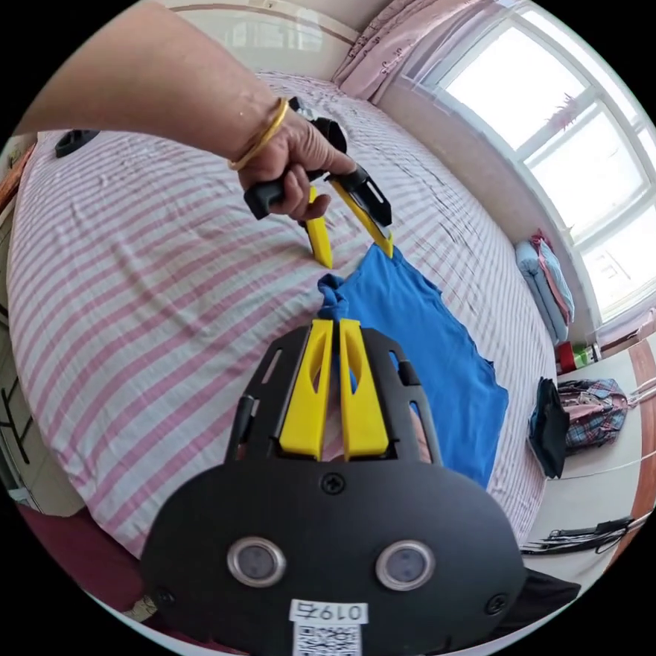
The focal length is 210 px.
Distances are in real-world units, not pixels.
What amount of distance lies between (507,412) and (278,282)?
0.76 metres

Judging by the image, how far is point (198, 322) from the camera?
0.883 feet

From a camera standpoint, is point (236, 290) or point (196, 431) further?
point (236, 290)

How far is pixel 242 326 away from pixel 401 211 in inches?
23.92

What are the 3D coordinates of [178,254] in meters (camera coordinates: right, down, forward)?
(-0.250, -0.120, 0.283)

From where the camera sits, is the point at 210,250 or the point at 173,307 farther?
the point at 210,250

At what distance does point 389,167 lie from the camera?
2.317ft

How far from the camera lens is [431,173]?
0.94 meters

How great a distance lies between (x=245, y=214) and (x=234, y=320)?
8.75 inches

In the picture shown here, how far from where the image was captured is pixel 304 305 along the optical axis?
34.4 centimetres

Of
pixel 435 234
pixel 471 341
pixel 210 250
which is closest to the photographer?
pixel 210 250

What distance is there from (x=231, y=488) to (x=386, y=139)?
4.788ft

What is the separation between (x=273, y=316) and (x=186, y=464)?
246mm

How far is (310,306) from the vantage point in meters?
0.35

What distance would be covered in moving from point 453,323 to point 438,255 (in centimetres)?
24.9

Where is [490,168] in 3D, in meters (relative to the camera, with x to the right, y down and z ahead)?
(1.343, -1.317, 1.093)

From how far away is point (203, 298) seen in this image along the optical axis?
0.28 meters

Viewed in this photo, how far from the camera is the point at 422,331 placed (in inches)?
16.19

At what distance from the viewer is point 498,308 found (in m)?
0.66

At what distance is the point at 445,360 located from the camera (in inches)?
16.36

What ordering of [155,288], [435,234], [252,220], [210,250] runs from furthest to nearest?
[435,234], [252,220], [210,250], [155,288]

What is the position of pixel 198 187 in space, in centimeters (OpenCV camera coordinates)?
(-27.6, -29.4, 33.2)
